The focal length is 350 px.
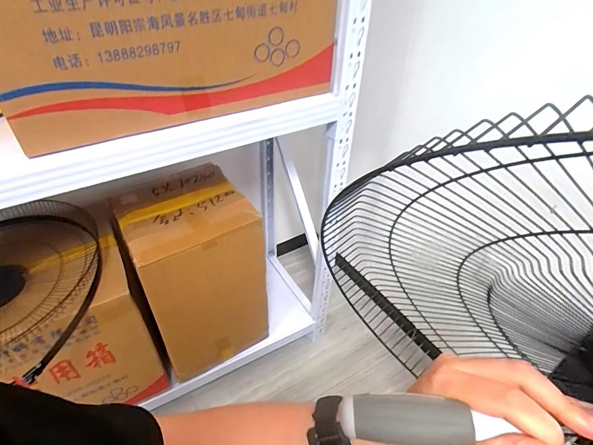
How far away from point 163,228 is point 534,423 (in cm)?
74.2

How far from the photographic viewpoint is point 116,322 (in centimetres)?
78.3

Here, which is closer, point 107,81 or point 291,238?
point 107,81

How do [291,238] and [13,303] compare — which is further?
[291,238]

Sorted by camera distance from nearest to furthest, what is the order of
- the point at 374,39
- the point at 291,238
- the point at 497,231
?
the point at 497,231, the point at 374,39, the point at 291,238

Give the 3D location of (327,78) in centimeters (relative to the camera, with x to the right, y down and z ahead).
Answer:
(5.9, -29.6, 73.8)

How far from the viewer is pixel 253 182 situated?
126.6 centimetres

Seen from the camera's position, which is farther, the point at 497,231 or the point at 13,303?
the point at 13,303

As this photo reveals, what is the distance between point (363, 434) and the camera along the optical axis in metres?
0.247

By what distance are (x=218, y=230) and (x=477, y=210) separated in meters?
0.643

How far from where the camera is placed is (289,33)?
0.639 m

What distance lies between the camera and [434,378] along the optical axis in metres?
0.267

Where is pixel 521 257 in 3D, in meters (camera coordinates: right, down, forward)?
(0.152, 0.024, 0.260)

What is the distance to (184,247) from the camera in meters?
0.756

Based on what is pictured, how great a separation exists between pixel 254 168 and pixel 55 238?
64.4 centimetres

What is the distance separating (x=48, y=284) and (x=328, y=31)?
2.689ft

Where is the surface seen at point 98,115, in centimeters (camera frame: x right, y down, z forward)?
(-33.0, -17.6, 54.9)

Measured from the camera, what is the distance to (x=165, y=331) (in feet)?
3.080

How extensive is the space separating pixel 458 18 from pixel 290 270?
44.86 inches

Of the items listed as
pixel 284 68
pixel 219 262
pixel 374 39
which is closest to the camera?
pixel 284 68

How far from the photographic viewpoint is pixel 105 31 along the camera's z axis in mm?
491

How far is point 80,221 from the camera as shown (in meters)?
0.921

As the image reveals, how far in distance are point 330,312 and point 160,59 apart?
1.174m
